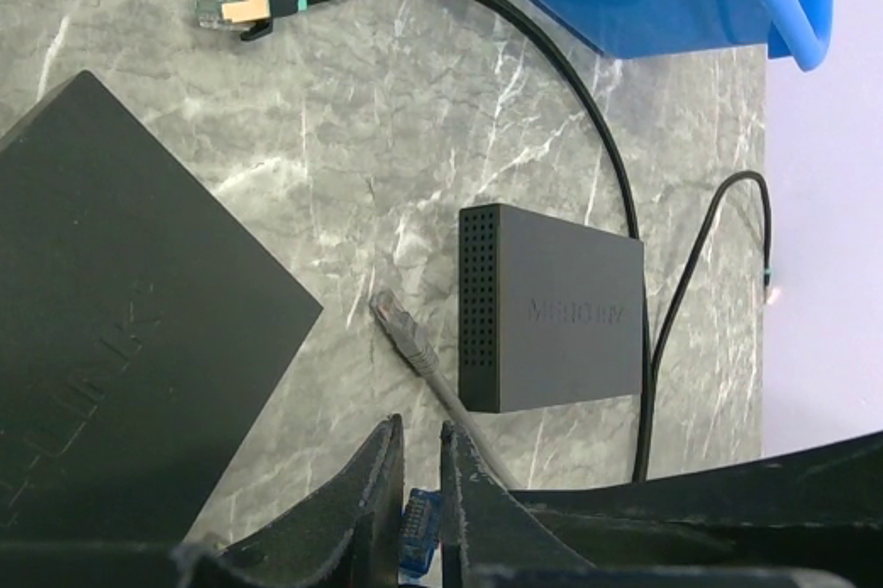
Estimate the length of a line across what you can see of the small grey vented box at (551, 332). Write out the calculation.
Physical size ~ 9.6 cm
Endpoints: (551, 219), (551, 404)
Size in pixels = 404 - 219 = 185 px
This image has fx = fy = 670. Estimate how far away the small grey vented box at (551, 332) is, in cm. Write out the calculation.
Depth = focal length * physical size / size in pixels = 670 * 9.6 / 185 = 34.8 cm
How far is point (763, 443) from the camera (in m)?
0.760
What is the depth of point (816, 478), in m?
0.133
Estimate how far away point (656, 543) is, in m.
0.146
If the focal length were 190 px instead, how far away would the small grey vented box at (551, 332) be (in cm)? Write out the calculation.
Depth = focal length * physical size / size in pixels = 190 * 9.6 / 185 = 9.9 cm
